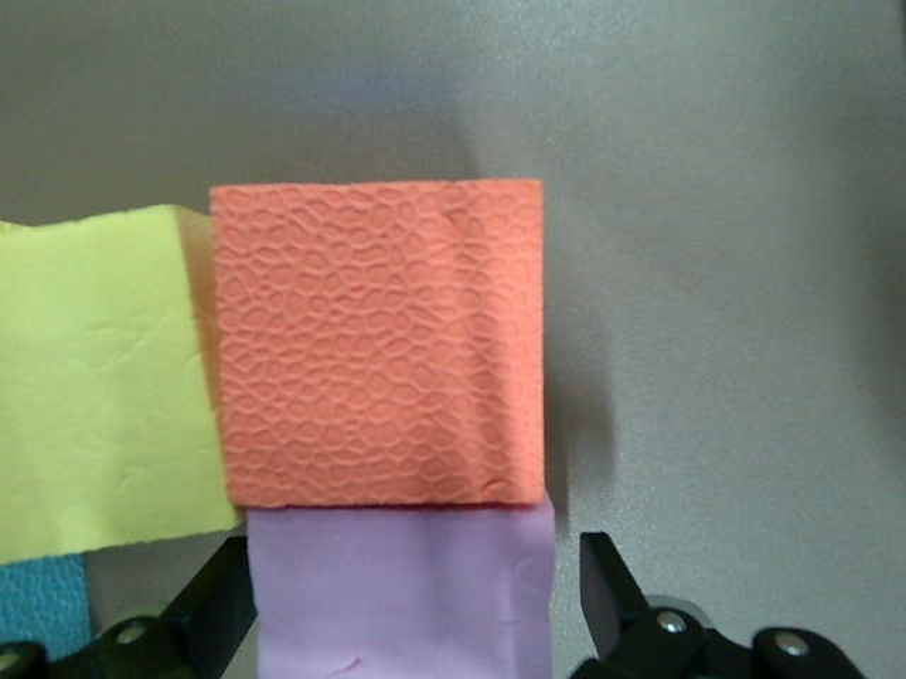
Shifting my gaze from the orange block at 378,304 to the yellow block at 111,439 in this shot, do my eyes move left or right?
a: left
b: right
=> a
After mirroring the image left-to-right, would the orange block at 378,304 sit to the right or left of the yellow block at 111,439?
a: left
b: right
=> a
